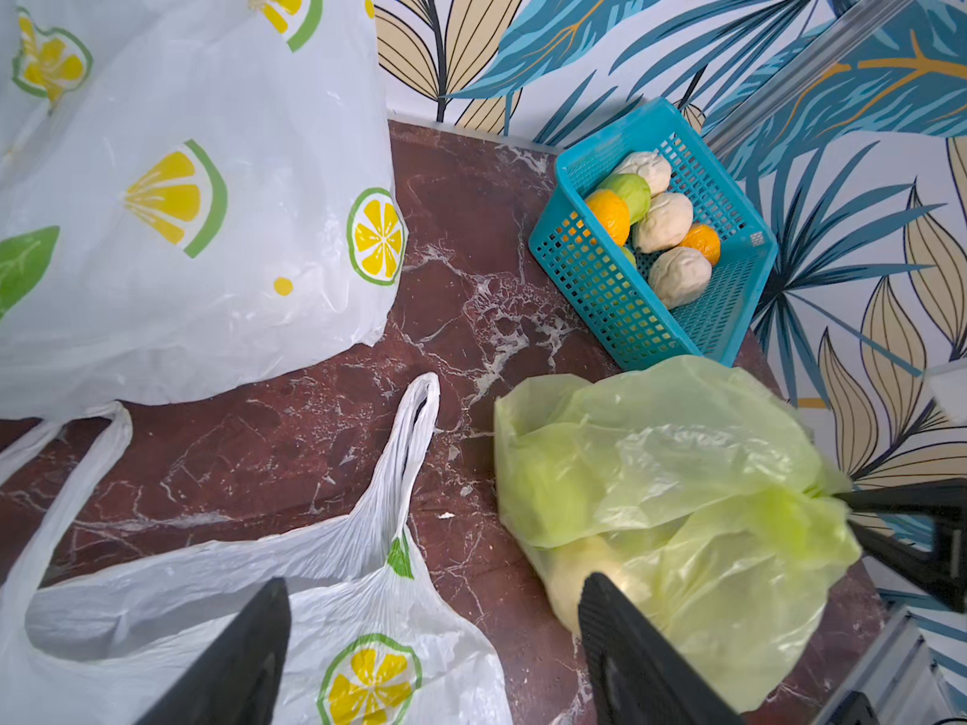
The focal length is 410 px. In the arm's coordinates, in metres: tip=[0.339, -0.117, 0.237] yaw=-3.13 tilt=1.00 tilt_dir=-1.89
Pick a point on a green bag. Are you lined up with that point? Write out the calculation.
Green bag: at (669, 484)
Going straight down, the gripper lands at: (285, 579)
Gap right in the picture ≈ 0.207 m
Gap up in the picture ≈ 0.051 m
Picture right, in the arm's axes = (cos(yaw), sin(yaw)) = (cos(-3.13), sin(-3.13)) = (-1.000, -0.012)
Picture up, in the arm's axes = (-sin(yaw), cos(yaw)) = (0.012, -1.000)
Move = gap right · picture right + gap up · picture up = 0.207 · (-1.000, -0.012) + 0.051 · (0.012, -1.000) = (-0.206, -0.053) m
Goal = tip + move = (0.339, -0.117) + (-0.206, -0.053) = (0.133, -0.170) m
Distance to move = √((-0.206)² + (-0.053)²) = 0.213 m
Lined up (within 0.02 m)? 0.213 ≥ 0.02, so no
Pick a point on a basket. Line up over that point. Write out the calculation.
Basket: at (645, 333)
Going straight down, the gripper lands at: (285, 579)
Gap right in the picture ≈ 0.319 m
Gap up in the picture ≈ 0.216 m
Picture right, in the arm's axes = (cos(yaw), sin(yaw)) = (cos(-3.13), sin(-3.13)) = (-1.000, -0.012)
Picture up, in the arm's axes = (-sin(yaw), cos(yaw)) = (0.012, -1.000)
Move = gap right · picture right + gap up · picture up = 0.319 · (-1.000, -0.012) + 0.216 · (0.012, -1.000) = (-0.316, -0.220) m
Goal = tip + move = (0.339, -0.117) + (-0.316, -0.220) = (0.023, -0.337) m
Distance to move = √((-0.316)² + (-0.220)²) = 0.385 m
Lined up to begin with (within 0.02 m)? 0.385 ≥ 0.02, so no
